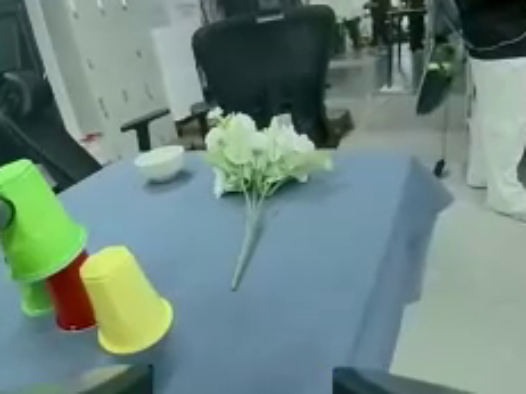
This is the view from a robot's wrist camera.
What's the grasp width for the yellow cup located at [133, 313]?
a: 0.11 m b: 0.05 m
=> b: 0.05 m
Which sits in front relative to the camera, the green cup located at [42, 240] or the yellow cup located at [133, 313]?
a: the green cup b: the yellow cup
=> a: the green cup
